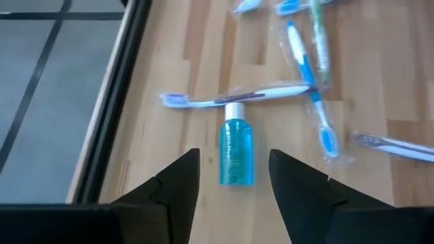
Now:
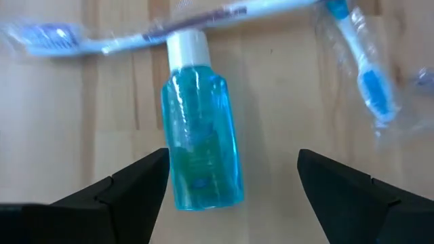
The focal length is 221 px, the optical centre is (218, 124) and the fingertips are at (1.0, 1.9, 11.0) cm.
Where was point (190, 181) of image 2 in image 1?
[228, 170]
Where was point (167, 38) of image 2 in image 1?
[225, 104]
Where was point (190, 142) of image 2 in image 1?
[230, 153]
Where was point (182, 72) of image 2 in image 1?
[230, 121]
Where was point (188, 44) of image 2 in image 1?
[234, 109]
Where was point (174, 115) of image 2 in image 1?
[224, 140]
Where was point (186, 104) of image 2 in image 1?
[230, 135]
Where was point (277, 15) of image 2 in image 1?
[282, 97]
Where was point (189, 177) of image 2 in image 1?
[228, 168]
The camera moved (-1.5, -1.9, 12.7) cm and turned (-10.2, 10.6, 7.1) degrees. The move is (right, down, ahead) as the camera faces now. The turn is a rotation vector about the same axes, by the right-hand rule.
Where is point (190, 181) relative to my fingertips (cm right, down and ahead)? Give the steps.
Same point in image 1: (228, 170)
Lens distortion: small
Without the rotation = (228, 170) rotated by (10.2, -10.6, -7.1) degrees = (190, 131)
Disparity in y = 131 - 181 = -50 px
Pixels from centre = 131 - 124 = 7 px
Depth = (focal length * move down - pixels from centre * move ahead) / disparity = (221 * (-1.9) - 7 * 12.7) / (-50) = (-419.9 - 88.9) / (-50) = -508.8 / (-50) = 10.2 cm
Right of the camera = (x - centre x) * depth / focal length = (190 - 218) * 10.2 / 221 = -1.3 cm
Down from the camera = (y - centre y) * depth / focal length = (181 - 124) * 10.2 / 221 = 2.6 cm
Offset = (right, down, depth) - fingertips = (-1.3, 2.6, 10.2) - (1.0, 1.9, 11.0) = (-2.3, 0.7, -0.8) cm
Between the fingers? maybe
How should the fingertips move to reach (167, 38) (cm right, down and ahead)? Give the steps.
Same point in image 1: (225, 104)
Lens distortion: small, but the shift is too small to rely on once the turn is undone
Depth ≈ 12.1 cm
Right of the camera = (x - centre x) * depth / focal length = (167 - 218) * 12.1 / 221 = -2.8 cm
Down from the camera = (y - centre y) * depth / focal length = (38 - 124) * 12.1 / 221 = -4.7 cm
Offset = (right, down, depth) - fingertips = (-2.8, -4.7, 12.1) - (1.0, 1.9, 11.0) = (-3.8, -6.6, 1.1) cm
Between the fingers? no
